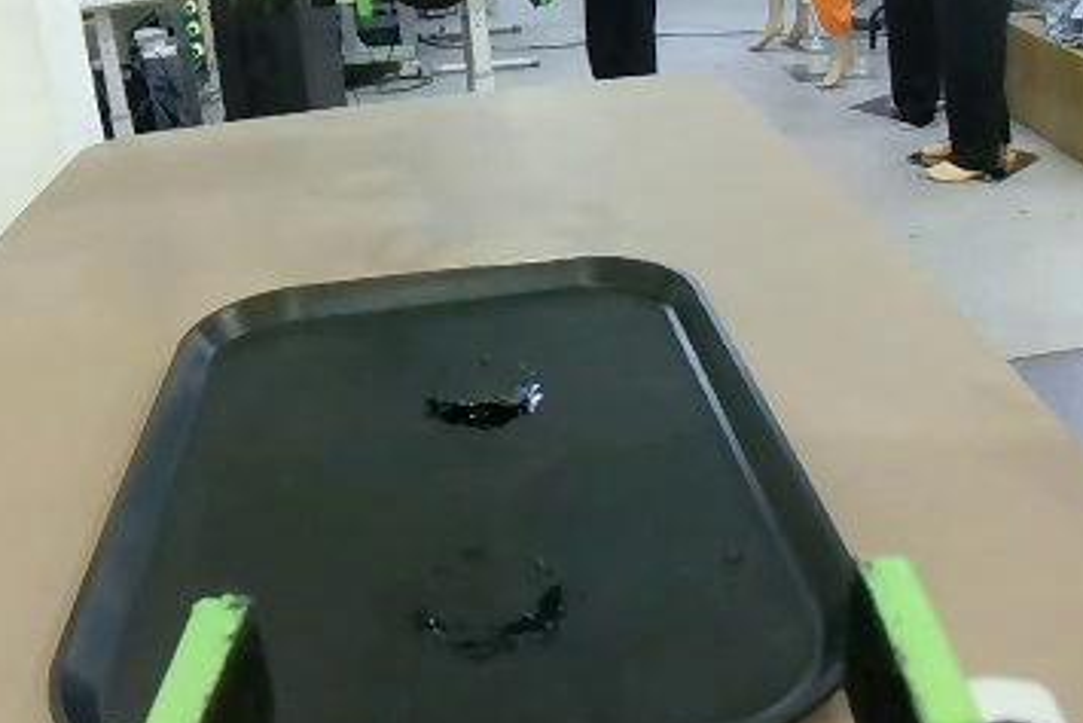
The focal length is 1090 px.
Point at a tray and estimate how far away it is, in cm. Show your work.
Pixel: (507, 501)
Edge pixels: (92, 565), (808, 485)
Size in pixels = sqrt((808 - 92)^2 + (565 - 485)^2) = 720 px
Real size: about 26.4 cm
Distance from the camera = focal length * real size / size in pixels = 1090 * 26.4 / 720 = 40.0 cm
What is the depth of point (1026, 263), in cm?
260.9
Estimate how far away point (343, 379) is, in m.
0.516
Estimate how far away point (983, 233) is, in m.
2.800
